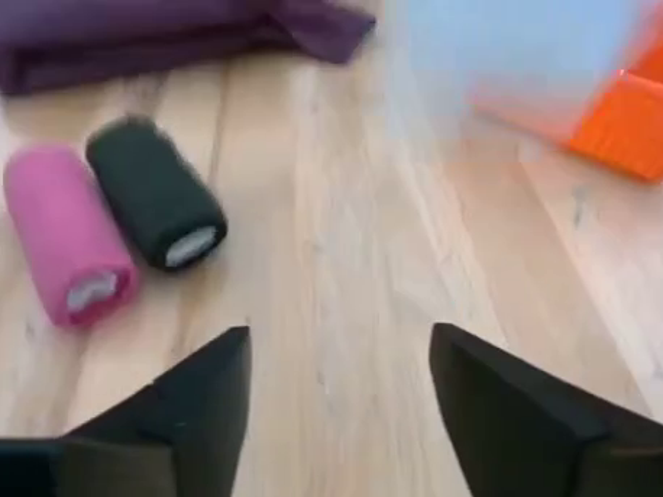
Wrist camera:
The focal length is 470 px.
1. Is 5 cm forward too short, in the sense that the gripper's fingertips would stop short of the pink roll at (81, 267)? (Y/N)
Y
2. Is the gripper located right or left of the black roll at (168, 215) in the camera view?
right
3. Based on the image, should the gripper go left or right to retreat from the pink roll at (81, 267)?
right
